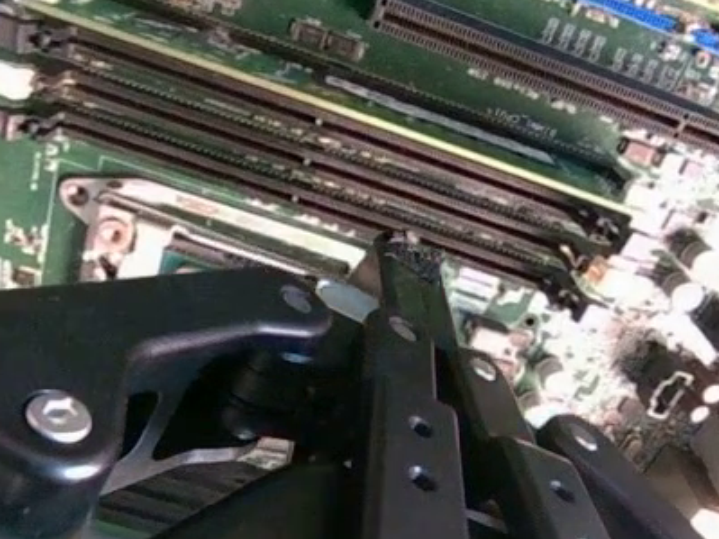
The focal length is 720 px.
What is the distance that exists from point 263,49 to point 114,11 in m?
0.032

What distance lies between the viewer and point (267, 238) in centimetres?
18.9

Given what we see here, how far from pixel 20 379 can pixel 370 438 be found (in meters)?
0.040

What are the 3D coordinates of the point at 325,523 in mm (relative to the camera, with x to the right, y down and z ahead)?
(-4, 29, 78)

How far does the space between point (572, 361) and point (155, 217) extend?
0.122 m

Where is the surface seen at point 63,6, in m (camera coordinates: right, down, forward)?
(-0.061, -0.054, 0.150)

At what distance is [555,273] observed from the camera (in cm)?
18.8

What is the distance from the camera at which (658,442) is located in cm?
21.7

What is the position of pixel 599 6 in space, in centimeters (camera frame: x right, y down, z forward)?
(5.3, -5.8, 16.4)

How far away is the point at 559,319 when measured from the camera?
19.9 centimetres

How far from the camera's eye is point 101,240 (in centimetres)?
18.4

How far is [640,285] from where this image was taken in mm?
195

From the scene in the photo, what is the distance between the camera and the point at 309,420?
110mm

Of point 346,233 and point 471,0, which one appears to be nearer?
point 471,0

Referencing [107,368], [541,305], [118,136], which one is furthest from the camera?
[541,305]

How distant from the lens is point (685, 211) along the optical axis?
186 mm

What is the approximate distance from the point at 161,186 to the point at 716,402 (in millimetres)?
162

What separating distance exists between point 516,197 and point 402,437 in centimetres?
10.6

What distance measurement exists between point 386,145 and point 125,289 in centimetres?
9.3

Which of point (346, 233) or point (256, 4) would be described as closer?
point (256, 4)

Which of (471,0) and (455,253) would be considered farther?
(455,253)

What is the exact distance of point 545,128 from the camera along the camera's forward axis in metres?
0.177

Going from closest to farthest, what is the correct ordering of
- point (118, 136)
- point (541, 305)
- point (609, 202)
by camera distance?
point (609, 202) → point (118, 136) → point (541, 305)
